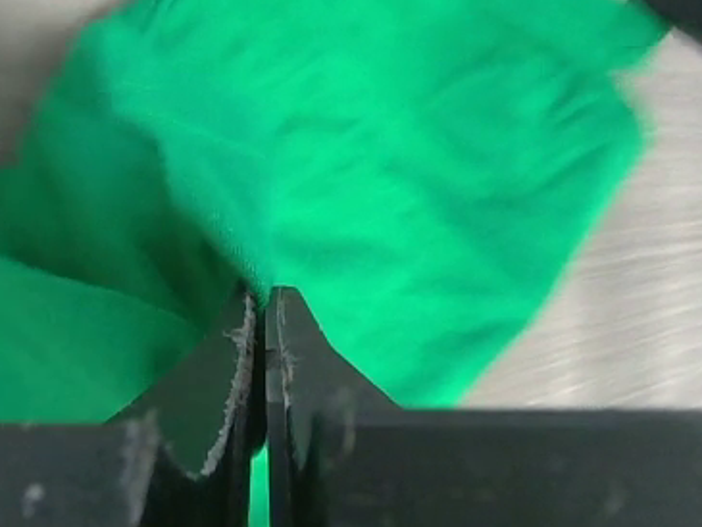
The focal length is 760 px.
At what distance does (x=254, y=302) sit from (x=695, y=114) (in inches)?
22.20

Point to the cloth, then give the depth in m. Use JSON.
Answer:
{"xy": [337, 152], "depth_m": 0.355}

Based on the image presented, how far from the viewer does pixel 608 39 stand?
17.63 inches

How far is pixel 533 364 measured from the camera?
0.49 m

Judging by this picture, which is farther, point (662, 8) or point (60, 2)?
point (662, 8)

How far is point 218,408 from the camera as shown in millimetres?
86

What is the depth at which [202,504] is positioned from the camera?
0.05 metres

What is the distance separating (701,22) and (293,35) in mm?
213

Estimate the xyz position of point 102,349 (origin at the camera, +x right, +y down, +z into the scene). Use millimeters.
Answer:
(-67, 23, 200)

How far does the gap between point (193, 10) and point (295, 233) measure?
108 mm

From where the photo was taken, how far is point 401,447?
0.114 ft

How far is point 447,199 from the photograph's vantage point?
413 mm

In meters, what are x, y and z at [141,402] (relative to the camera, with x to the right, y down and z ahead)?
(-0.024, 0.016, 0.087)

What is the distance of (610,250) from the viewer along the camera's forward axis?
539 mm

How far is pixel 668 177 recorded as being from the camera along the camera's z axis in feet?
1.92

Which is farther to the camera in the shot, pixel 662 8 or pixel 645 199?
pixel 645 199

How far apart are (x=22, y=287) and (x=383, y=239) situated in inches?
8.29

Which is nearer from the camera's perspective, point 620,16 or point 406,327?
point 406,327
